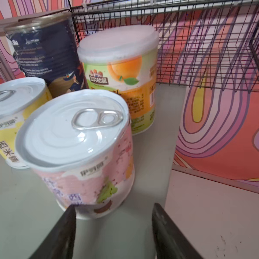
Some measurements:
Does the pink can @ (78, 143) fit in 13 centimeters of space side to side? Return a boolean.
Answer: true
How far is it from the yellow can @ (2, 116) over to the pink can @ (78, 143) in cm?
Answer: ~8.1 centimeters
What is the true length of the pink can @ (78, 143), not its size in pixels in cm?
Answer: I'd say 9.4 centimeters.
